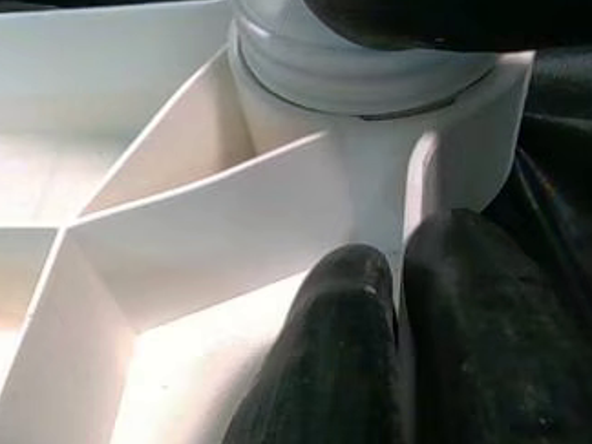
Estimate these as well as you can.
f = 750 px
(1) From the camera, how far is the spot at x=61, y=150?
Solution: Around 18.6 cm.
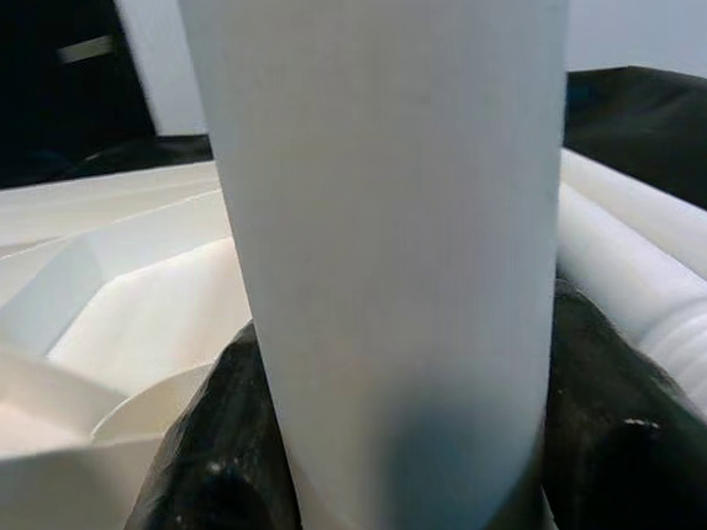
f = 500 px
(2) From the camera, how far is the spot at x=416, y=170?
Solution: Around 4.8 cm.
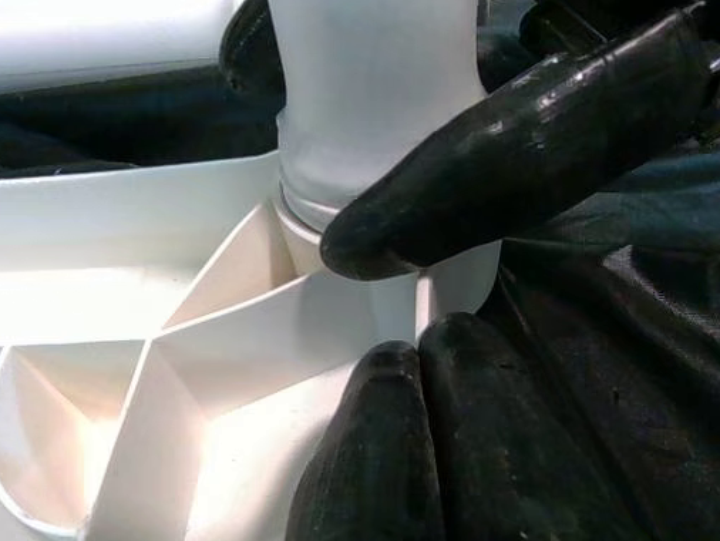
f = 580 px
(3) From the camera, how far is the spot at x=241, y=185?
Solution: Around 15.4 cm.
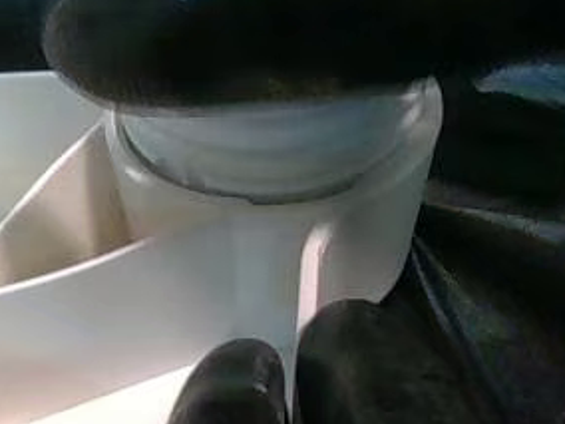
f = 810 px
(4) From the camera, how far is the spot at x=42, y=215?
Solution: Around 13.5 cm.
